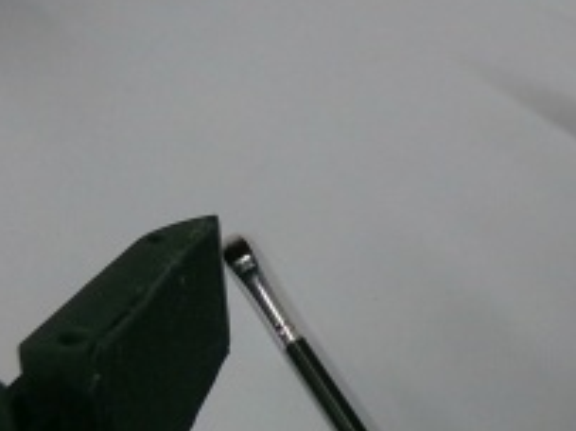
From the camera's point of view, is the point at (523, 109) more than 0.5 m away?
nope
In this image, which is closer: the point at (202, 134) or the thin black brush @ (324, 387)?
Looks like the thin black brush @ (324, 387).
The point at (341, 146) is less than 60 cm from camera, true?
yep
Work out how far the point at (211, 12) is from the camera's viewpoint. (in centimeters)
Its depth is about 32.4 cm.
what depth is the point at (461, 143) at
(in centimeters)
That's 24.4 cm.
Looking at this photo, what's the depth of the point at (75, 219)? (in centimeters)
Depth: 25.3 cm.
